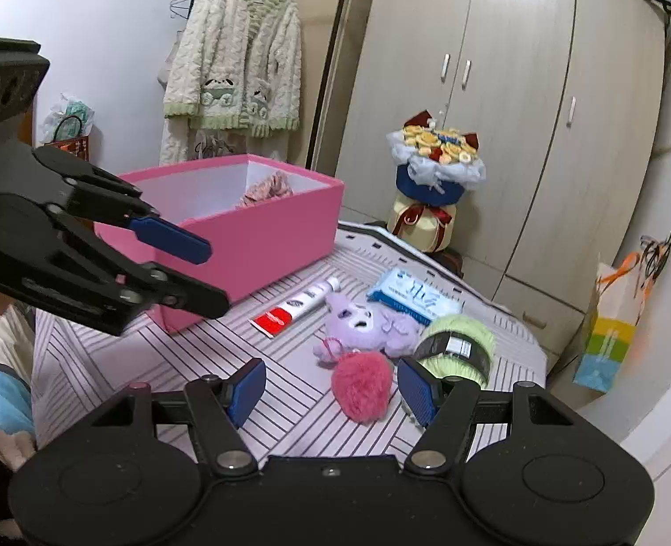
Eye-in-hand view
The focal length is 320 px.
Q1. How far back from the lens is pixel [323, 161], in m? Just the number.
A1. 1.384

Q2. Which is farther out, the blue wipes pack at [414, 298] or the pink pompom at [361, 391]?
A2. blue wipes pack

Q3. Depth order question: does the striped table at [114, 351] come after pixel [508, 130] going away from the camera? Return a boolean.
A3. False

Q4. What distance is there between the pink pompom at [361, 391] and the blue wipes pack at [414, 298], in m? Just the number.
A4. 0.188

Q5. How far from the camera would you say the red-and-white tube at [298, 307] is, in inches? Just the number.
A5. 14.2

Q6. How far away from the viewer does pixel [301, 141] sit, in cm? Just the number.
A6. 135.5

